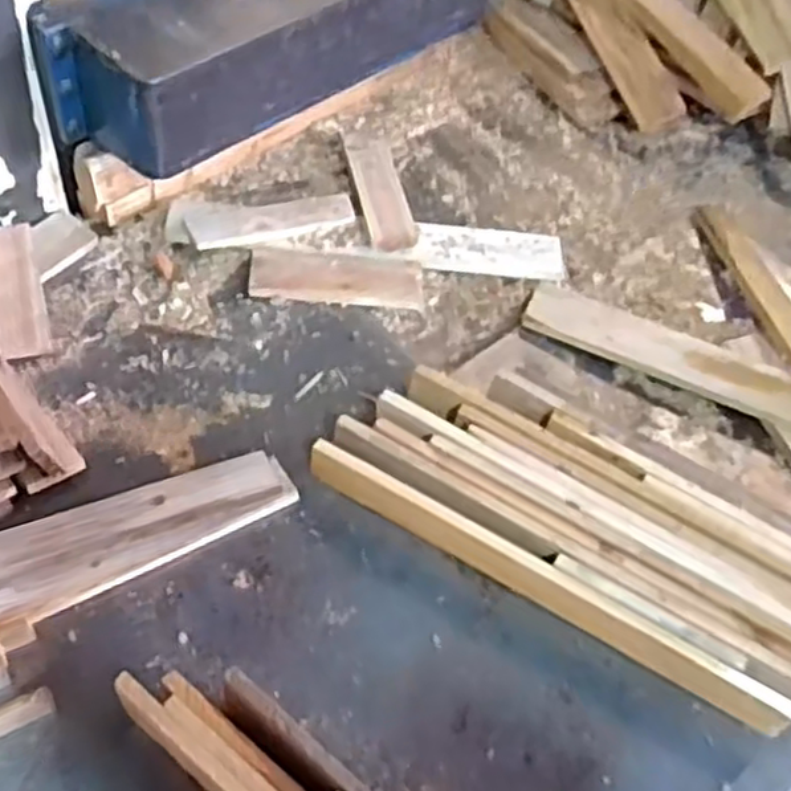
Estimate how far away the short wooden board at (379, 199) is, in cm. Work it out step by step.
Edges: (362, 131), (398, 252)
True span ≈ 16.6 cm
Span in pixels = √((398 - 362)² + (252 - 131)²) = 126 px
Focal length ≈ 900 px
Distance = focal length × true span / span in pixels = 900 × 16.6 / 126 = 118.6 cm
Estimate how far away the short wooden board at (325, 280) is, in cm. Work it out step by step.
Edges: (249, 271), (423, 284)
True span ≈ 21.1 cm
Span in pixels = √((423 - 249)² + (284 - 271)²) = 174 px
Distance = focal length × true span / span in pixels = 900 × 21.1 / 174 = 109.1 cm
